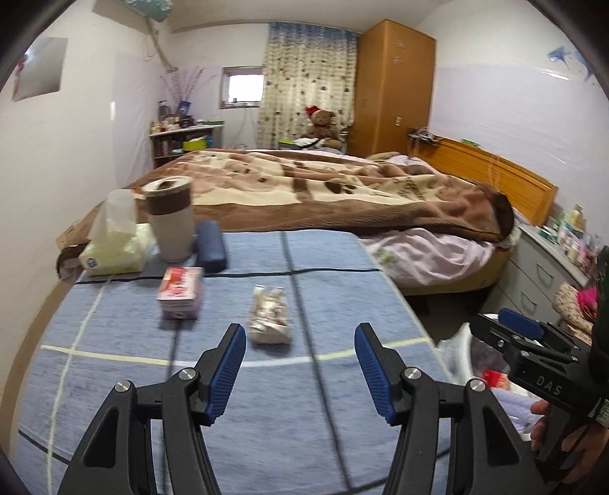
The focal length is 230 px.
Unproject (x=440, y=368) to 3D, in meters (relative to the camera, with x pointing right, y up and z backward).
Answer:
(0.173, -0.127, -0.235)

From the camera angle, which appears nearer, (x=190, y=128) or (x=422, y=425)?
(x=422, y=425)

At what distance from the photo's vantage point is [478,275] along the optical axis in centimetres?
74.5

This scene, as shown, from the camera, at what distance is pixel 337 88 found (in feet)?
6.672

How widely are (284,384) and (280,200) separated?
0.637 meters

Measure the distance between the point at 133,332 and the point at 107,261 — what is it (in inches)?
6.27

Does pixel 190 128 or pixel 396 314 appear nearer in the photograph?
pixel 396 314

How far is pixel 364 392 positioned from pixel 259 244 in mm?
313

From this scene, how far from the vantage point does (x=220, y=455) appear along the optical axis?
0.147 metres

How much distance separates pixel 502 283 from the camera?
0.746m

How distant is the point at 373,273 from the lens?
15.19 inches

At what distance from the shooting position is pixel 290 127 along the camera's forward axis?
2.281m

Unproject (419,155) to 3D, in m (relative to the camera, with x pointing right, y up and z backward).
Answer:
(1.056, 1.005, -1.738)

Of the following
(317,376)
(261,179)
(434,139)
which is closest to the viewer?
(317,376)

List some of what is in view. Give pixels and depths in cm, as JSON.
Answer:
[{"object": "dark blue case", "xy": [211, 245], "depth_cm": 37.5}, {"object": "brown-banded cup", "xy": [171, 221], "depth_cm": 32.5}, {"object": "small pink box", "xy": [181, 291], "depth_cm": 26.4}, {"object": "crumpled printed wrapper", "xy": [269, 316], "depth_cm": 26.2}, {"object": "tissue pack", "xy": [110, 246], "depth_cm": 29.5}, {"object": "brown blanket", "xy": [343, 189], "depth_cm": 90.6}]

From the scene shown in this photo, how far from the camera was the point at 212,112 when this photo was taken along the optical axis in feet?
6.803

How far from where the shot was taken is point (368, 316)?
0.999 feet

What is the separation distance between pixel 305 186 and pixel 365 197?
0.793 feet
